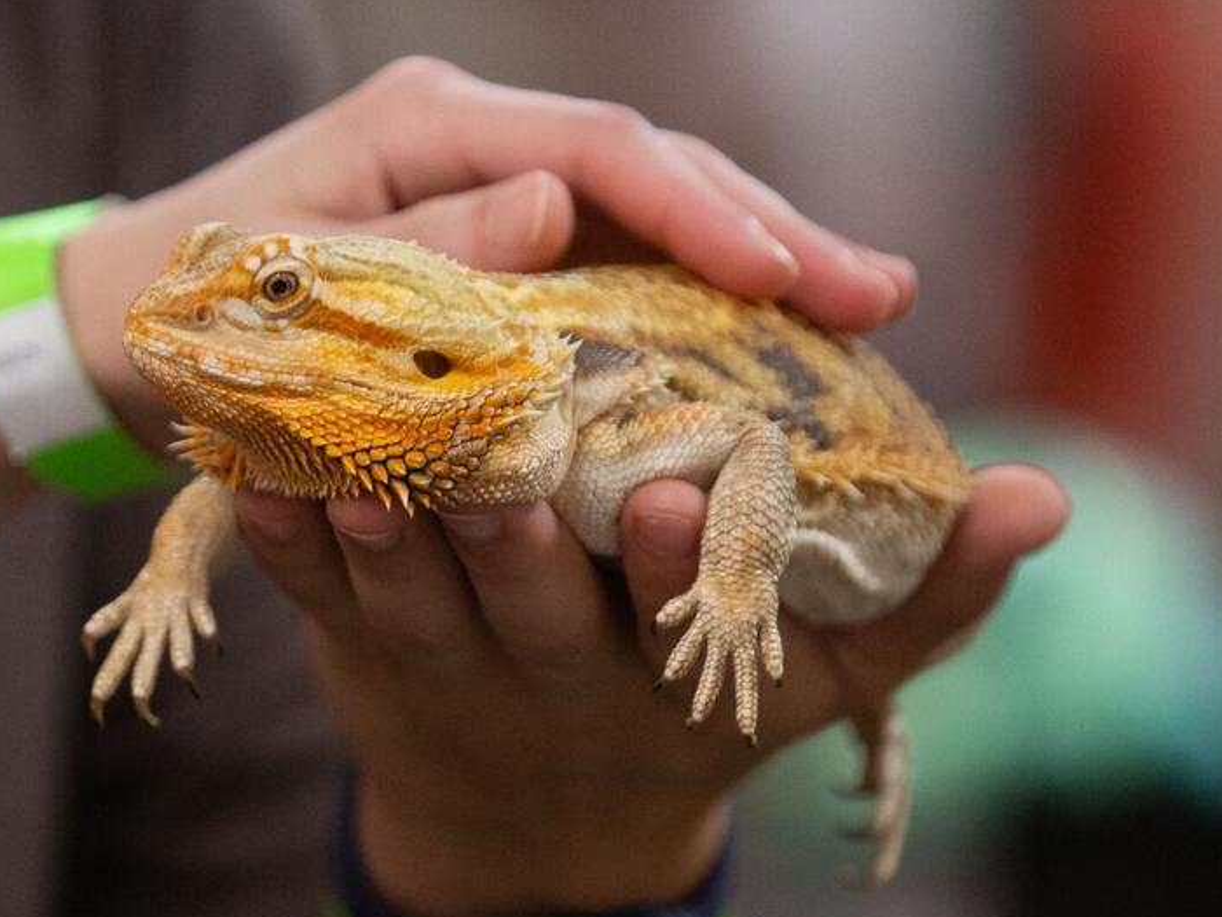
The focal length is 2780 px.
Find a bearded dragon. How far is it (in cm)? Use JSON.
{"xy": [542, 432], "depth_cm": 48.2}
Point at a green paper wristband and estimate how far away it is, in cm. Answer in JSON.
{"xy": [41, 358], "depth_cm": 51.2}
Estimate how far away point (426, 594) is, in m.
0.47
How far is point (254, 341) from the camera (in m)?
0.47
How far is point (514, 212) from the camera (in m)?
0.49
